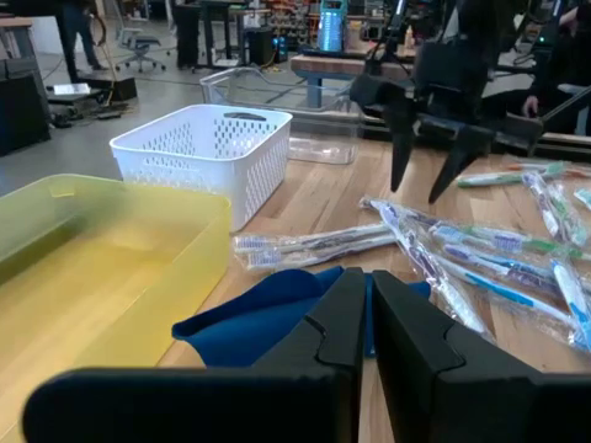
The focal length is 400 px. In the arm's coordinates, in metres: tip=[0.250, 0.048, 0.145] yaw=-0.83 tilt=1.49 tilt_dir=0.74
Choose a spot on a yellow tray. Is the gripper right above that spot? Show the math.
Yellow tray: pixel (85, 260)
Where the gripper would land: below the image
Gap right in the image ≈ -0.240 m
Gap up in the image ≈ 0.236 m
Image right, in the arm's axes = (cos(yaw), sin(yaw)) = (cos(-0.83), sin(-0.83)) = (0.675, -0.738)
Image up, in the arm's axes = (-sin(yaw), cos(yaw)) = (0.738, 0.675)
Move = gap right * image right + gap up * image up = -0.240 * (0.675, -0.738) + 0.236 * (0.738, 0.675) = (0.012, 0.336) m
Target = tip + move = (0.250, 0.048) + (0.012, 0.336) = (0.262, 0.384) m
Distance to move = sqrt(0.012^2 + 0.336^2) = 0.336 m
Lined up (within 0.02 m)? 0.336 >= 0.02, so no
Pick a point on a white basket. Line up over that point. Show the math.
White basket: pixel (200, 164)
Where the gripper would land: below the image
Gap right in the image ≈ -0.140 m
Gap up in the image ≈ 0.291 m
Image right, in the arm's axes = (cos(yaw), sin(yaw)) = (cos(-0.83), sin(-0.83)) = (0.675, -0.738)
Image up, in the arm's axes = (-sin(yaw), cos(yaw)) = (0.738, 0.675)
Move = gap right * image right + gap up * image up = -0.140 * (0.675, -0.738) + 0.291 * (0.738, 0.675) = (0.120, 0.300) m
Target = tip + move = (0.250, 0.048) + (0.120, 0.300) = (0.370, 0.348) m
Distance to move = sqrt(0.120^2 + 0.300^2) = 0.323 m
Lined up before moving (within 0.02 m)? 0.323 >= 0.02, so no
